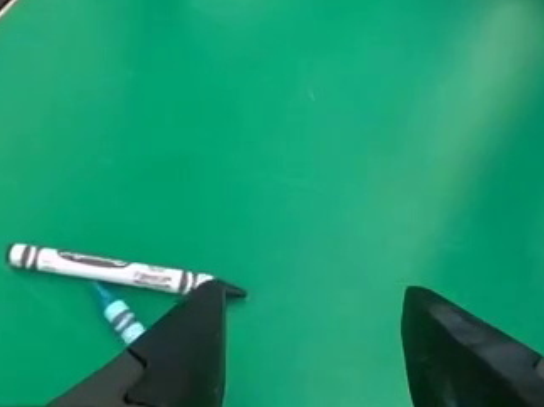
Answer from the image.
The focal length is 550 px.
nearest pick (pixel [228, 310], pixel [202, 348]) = pixel [202, 348]
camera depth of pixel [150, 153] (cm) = 24.6
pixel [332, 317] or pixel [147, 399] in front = pixel [147, 399]
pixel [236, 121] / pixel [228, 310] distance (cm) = 9.4
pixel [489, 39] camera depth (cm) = 30.7
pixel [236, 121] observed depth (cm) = 26.0
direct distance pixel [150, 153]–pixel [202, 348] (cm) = 17.8
